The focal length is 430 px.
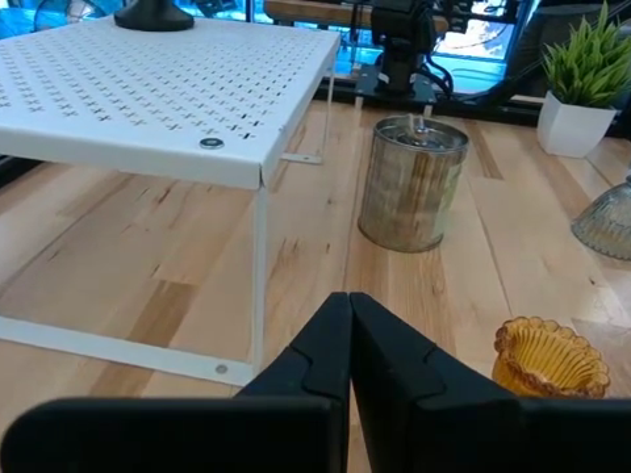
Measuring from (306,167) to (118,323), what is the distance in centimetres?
29.9

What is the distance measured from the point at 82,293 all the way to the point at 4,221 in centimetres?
13.8

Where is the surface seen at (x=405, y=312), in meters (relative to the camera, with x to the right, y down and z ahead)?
(0.069, 0.058, 0.325)

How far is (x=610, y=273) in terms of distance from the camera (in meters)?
0.388

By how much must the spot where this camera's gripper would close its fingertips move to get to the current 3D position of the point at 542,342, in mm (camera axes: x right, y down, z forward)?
(83, 23, 63)

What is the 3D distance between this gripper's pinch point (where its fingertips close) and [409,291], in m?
0.247

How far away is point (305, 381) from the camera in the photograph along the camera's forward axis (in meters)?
0.062

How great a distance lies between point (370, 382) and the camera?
82 millimetres

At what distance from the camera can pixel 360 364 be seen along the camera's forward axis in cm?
8.7

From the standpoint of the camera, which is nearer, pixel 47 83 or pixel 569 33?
pixel 47 83

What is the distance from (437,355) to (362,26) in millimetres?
651

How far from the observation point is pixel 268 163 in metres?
0.188

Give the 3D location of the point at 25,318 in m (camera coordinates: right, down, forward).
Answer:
(-0.198, 0.056, 0.286)

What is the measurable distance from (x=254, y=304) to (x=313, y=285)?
0.128m

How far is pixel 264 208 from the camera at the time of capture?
0.193 m

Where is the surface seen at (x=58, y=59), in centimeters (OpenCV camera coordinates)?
(-17.3, -11.9, 28.3)

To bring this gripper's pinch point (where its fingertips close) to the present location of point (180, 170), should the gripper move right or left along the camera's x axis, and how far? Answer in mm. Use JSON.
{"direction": "left", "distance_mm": 68}

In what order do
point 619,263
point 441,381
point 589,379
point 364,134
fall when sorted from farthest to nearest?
point 364,134 > point 619,263 > point 589,379 > point 441,381

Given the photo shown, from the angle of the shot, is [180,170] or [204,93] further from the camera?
[204,93]

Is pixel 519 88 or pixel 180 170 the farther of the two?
pixel 519 88

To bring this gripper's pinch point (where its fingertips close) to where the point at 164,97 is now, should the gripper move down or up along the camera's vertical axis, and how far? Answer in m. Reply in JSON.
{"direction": "up", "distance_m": 0.097}

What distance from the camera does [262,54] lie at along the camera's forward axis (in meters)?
0.335

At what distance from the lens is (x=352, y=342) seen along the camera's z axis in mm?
85

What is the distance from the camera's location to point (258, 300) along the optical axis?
216 millimetres

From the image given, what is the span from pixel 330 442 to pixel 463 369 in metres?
0.037

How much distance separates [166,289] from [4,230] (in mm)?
168

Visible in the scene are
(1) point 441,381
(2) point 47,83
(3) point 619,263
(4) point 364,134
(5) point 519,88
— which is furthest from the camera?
(5) point 519,88
